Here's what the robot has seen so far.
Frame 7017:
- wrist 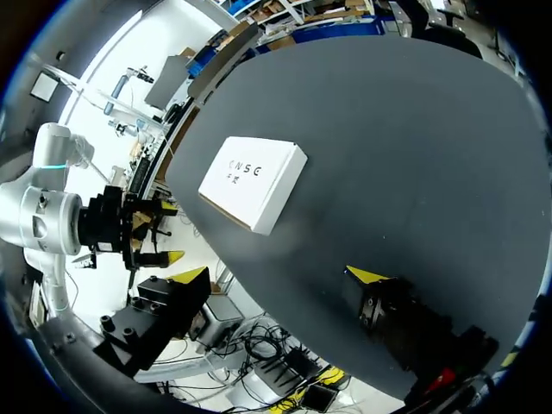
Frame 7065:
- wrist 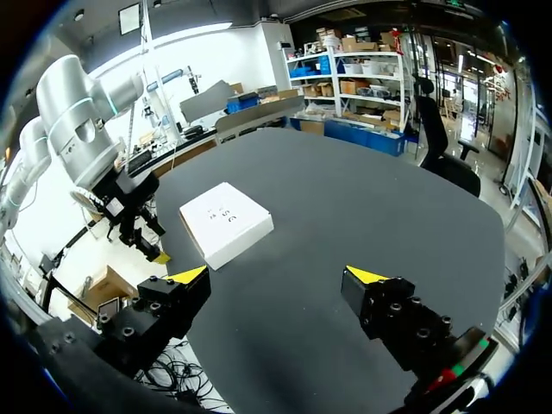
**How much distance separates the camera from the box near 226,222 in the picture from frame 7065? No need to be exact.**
322 mm.

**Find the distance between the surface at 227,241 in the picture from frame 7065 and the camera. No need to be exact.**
292 mm.

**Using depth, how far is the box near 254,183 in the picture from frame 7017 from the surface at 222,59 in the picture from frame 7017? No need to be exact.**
2109 mm.

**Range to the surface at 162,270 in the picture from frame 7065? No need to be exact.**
1240 mm.

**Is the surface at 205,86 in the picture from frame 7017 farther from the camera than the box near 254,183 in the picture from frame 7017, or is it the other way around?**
The surface at 205,86 in the picture from frame 7017.

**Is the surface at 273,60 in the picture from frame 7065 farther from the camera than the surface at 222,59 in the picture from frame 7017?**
Yes.

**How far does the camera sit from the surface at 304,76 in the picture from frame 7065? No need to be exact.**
2778 mm.

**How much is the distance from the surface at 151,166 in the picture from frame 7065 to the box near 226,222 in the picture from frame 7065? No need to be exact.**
1349 mm.

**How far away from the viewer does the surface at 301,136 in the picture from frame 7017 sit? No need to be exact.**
302 mm.

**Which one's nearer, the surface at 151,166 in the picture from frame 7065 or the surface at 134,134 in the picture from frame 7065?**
The surface at 151,166 in the picture from frame 7065.

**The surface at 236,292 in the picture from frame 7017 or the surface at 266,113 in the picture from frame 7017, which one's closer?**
The surface at 266,113 in the picture from frame 7017.

